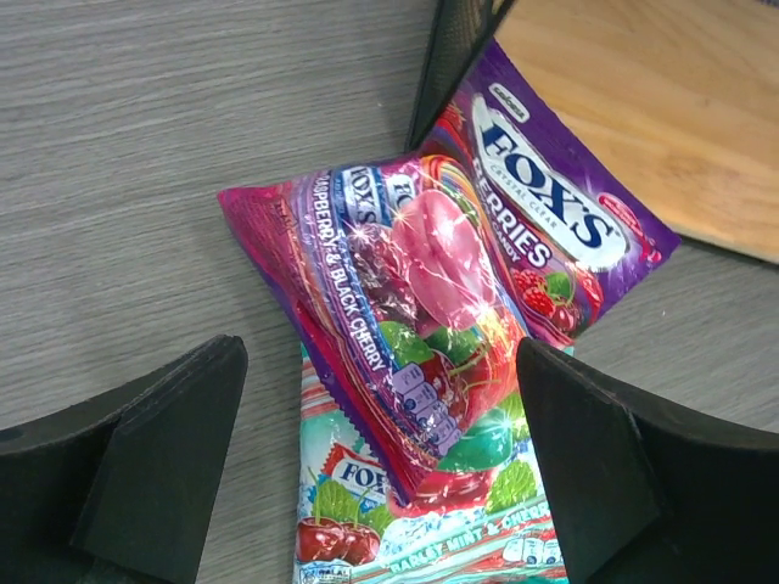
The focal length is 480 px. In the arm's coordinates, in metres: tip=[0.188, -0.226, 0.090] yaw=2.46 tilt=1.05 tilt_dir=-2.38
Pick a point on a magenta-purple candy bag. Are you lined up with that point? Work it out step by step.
Magenta-purple candy bag: pixel (402, 305)
Going straight down, the gripper lands at: (367, 355)
Gap right in the image ≈ 0.013 m
Gap up in the image ≈ 0.018 m
Image right, in the arm's axes = (cos(yaw), sin(yaw)) = (cos(2.46), sin(2.46)) = (-0.777, 0.630)
Image up, in the arm's axes = (-sin(yaw), cos(yaw)) = (-0.630, -0.777)
Move = gap right × image right + gap up × image up = 0.013 × (-0.777, 0.630) + 0.018 × (-0.630, -0.777) = (-0.021, -0.006) m
Target = tip + move = (0.188, -0.226) + (-0.021, -0.006) = (0.167, -0.232) m
Length of the move = √((-0.021)² + (-0.006)²) = 0.022 m
Lined up (within 0.02 m)? 0.022 ≥ 0.02, so no
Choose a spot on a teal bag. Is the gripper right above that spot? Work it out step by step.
Teal bag: pixel (402, 535)
Going straight down, the gripper lands at: (367, 355)
Gap right in the image ≈ 0.021 m
Gap up in the image ≈ -0.072 m
Image right, in the arm's axes = (cos(yaw), sin(yaw)) = (cos(2.46), sin(2.46)) = (-0.777, 0.630)
Image up, in the arm's axes = (-sin(yaw), cos(yaw)) = (-0.630, -0.777)
Move = gap right × image right + gap up × image up = 0.021 × (-0.777, 0.630) + (-0.072) × (-0.630, -0.777) = (0.029, 0.069) m
Target = tip + move = (0.188, -0.226) + (0.029, 0.069) = (0.217, -0.157) m
Length of the move = √(0.029² + 0.069²) = 0.075 m
Lined up (within 0.02 m)? 0.075 ≥ 0.02, so no
